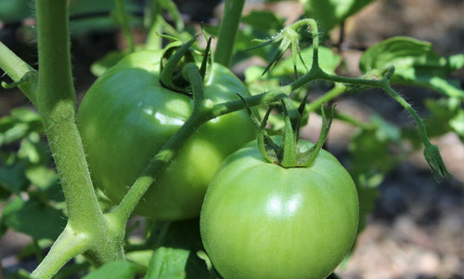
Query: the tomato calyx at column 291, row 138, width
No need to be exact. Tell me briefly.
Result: About 32 mm across.
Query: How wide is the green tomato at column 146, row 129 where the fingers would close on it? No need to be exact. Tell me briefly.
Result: 66 mm or so.
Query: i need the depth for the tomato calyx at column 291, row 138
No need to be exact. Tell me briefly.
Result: About 325 mm from the camera.
